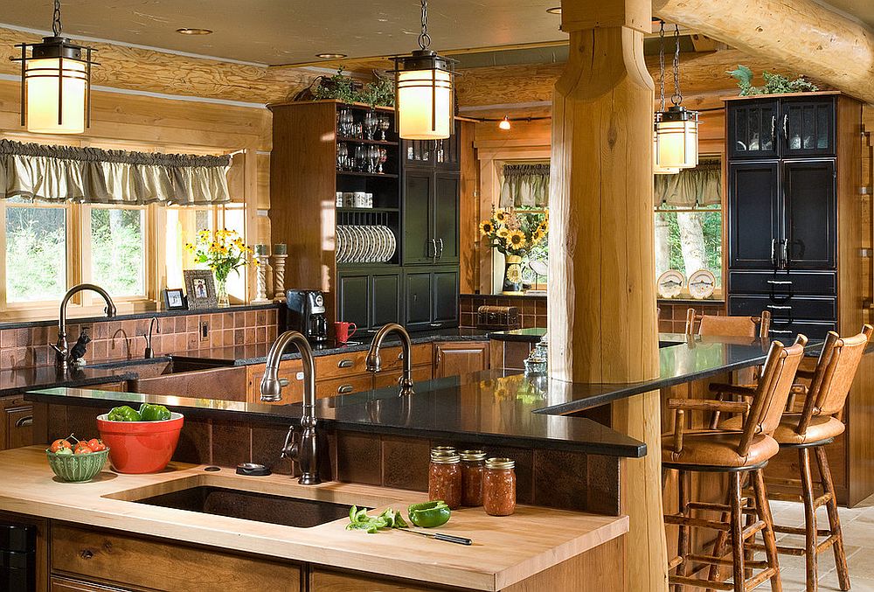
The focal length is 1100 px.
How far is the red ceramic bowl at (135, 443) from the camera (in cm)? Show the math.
Edge pixels: (96, 426), (182, 426)
Actual span ≈ 26.5 cm
Span in the image = 182 - 96 = 86 px
Depth = focal length × actual span / span in the image = 1100 × 26.5 / 86 = 339.0 cm
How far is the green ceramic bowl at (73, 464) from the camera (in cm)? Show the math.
Edge pixels: (48, 461), (107, 461)
Actual span ≈ 17.7 cm
Span in the image = 107 - 48 = 59 px
Depth = focal length × actual span / span in the image = 1100 × 17.7 / 59 = 330.0 cm
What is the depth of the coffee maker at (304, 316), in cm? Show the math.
Edge pixels: (316, 290), (316, 344)
Actual span ≈ 36.9 cm
Span in the image = 344 - 290 = 54 px
Depth = focal length × actual span / span in the image = 1100 × 36.9 / 54 = 751.7 cm
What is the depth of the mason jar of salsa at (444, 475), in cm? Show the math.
Edge pixels: (451, 450), (451, 509)
Actual span ≈ 15.7 cm
Span in the image = 509 - 450 = 59 px
Depth = focal length × actual span / span in the image = 1100 × 15.7 / 59 = 292.7 cm
